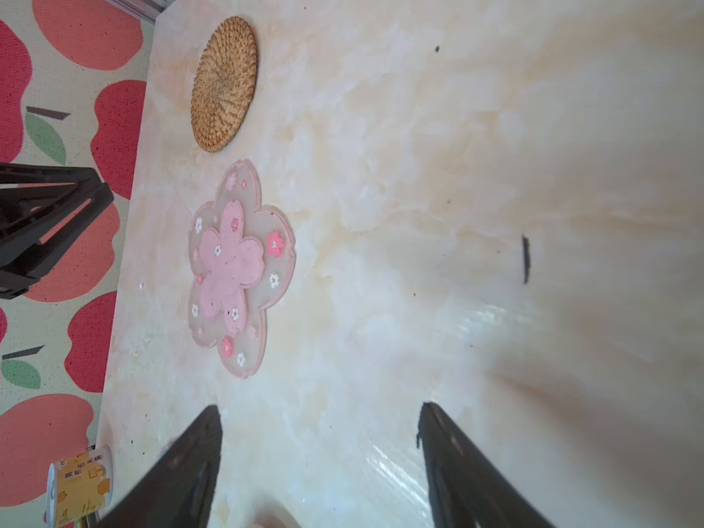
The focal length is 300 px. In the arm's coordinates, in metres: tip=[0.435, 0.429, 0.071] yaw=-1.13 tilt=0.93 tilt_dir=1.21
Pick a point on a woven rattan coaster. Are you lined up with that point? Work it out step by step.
Woven rattan coaster: at (225, 75)
Going straight down, the gripper lands at: (395, 393)
Offset right in the image ≈ -0.148 m
Offset up in the image ≈ 0.218 m
Image right, in the arm's axes = (cos(yaw), sin(yaw)) = (cos(-1.13), sin(-1.13)) = (0.427, -0.904)
Image up, in the arm's axes = (-sin(yaw), cos(yaw)) = (0.904, 0.427)
Move = offset right × image right + offset up × image up = -0.148 × (0.427, -0.904) + 0.218 × (0.904, 0.427) = (0.134, 0.227) m
New position = tip + move = (0.435, 0.429) + (0.134, 0.227) = (0.569, 0.656) m
Length of the move = √(0.134² + 0.227²) = 0.264 m
Lined up (within 0.02 m)? 0.264 ≥ 0.02, so no
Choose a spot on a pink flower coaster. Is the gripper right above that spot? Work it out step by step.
Pink flower coaster: at (240, 254)
Going straight down, the gripper lands at: (395, 393)
Offset right in the image ≈ -0.124 m
Offset up in the image ≈ 0.071 m
Image right, in the arm's axes = (cos(yaw), sin(yaw)) = (cos(-1.13), sin(-1.13)) = (0.427, -0.904)
Image up, in the arm's axes = (-sin(yaw), cos(yaw)) = (0.904, 0.427)
Move = offset right × image right + offset up × image up = -0.124 × (0.427, -0.904) + 0.071 × (0.904, 0.427) = (0.011, 0.142) m
New position = tip + move = (0.435, 0.429) + (0.011, 0.142) = (0.446, 0.571) m
Length of the move = √(0.011² + 0.142²) = 0.142 m
Lined up (within 0.02 m)? 0.142 ≥ 0.02, so no
